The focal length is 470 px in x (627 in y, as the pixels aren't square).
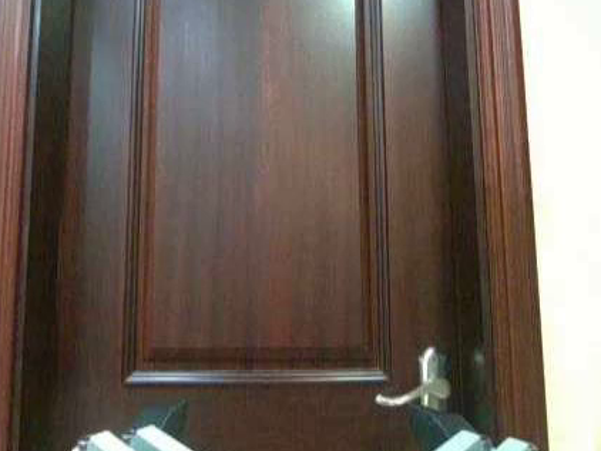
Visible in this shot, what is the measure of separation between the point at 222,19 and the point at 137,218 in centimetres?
31.8

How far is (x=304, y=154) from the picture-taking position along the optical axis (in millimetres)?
835

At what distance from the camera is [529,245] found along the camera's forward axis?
702 millimetres

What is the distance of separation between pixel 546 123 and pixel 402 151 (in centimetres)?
22.3

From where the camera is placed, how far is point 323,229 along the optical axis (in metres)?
0.815

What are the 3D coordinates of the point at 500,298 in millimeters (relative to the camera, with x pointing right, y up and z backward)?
(294, -81, -695)

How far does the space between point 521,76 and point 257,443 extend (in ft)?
1.982

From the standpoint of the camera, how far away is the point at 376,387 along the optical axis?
775 mm

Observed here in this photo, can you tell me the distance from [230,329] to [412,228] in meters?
0.341

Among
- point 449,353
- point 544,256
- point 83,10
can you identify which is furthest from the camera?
point 83,10

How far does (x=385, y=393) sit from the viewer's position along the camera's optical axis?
2.541 ft

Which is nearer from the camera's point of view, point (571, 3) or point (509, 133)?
point (509, 133)

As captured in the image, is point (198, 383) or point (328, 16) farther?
point (328, 16)

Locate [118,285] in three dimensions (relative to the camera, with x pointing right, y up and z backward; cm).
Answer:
(-31.2, -7.7, -78.0)

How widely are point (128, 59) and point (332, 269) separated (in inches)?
18.47

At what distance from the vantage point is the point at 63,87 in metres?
0.812

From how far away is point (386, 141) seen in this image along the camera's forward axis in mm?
843

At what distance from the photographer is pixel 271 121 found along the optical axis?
33.19 inches

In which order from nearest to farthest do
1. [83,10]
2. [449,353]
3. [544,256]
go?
[544,256]
[449,353]
[83,10]

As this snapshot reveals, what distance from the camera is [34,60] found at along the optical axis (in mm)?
740

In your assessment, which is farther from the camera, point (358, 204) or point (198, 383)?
point (358, 204)

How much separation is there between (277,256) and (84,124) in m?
0.390

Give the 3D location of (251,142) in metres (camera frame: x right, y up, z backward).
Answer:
(-0.088, 0.110, -0.835)
